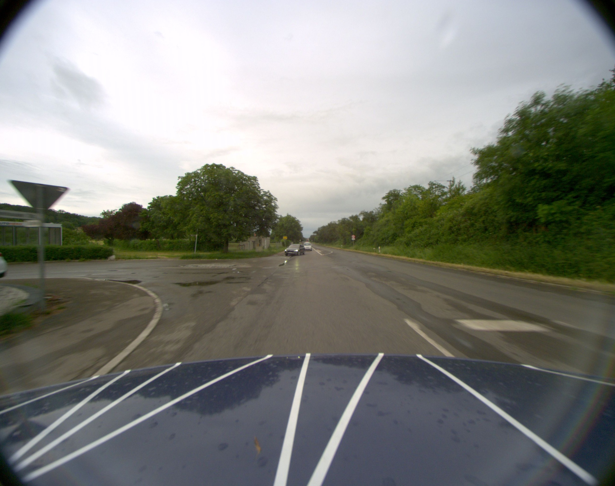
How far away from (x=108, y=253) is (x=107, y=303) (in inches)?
604

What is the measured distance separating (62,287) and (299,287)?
8817mm

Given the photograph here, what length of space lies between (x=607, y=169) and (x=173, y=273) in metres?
20.5

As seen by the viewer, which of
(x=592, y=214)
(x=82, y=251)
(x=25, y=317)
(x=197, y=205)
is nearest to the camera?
(x=25, y=317)

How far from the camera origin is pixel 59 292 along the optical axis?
23.9 feet

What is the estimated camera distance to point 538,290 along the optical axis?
25.5 ft

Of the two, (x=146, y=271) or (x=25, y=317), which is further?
(x=146, y=271)

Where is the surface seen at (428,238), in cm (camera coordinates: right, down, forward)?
(1246, -75, 2242)

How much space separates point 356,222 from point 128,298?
50.8 meters

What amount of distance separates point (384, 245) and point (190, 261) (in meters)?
28.2

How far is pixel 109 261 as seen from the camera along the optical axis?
17.3 metres

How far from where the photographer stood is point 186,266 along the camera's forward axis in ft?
49.1

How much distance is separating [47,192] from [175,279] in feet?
19.6

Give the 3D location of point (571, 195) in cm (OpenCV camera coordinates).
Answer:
(1286, -244, 1055)

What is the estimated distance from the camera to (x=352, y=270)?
511 inches

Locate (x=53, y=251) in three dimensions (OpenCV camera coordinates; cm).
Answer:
(-1877, 43, 1588)

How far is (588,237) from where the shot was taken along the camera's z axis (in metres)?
9.32

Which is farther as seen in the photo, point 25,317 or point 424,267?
point 424,267

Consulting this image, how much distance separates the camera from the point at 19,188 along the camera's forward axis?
4.54 metres

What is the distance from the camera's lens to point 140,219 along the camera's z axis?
42.5 metres

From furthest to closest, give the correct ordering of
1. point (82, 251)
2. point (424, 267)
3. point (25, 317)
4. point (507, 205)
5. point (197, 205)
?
1. point (197, 205)
2. point (82, 251)
3. point (424, 267)
4. point (507, 205)
5. point (25, 317)

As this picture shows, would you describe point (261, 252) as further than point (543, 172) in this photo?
Yes

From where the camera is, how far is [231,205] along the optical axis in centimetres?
2105
